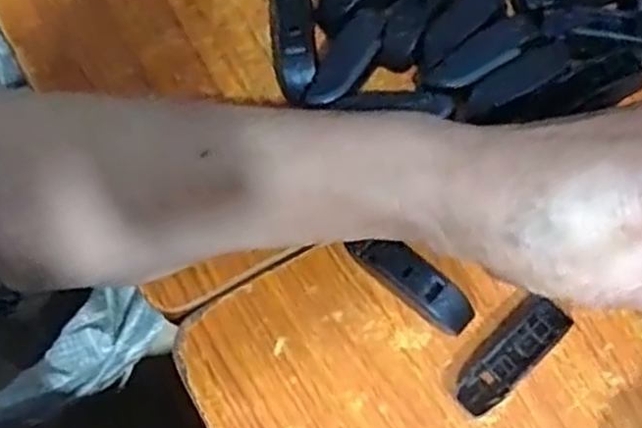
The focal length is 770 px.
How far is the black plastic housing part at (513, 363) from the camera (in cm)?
30.7
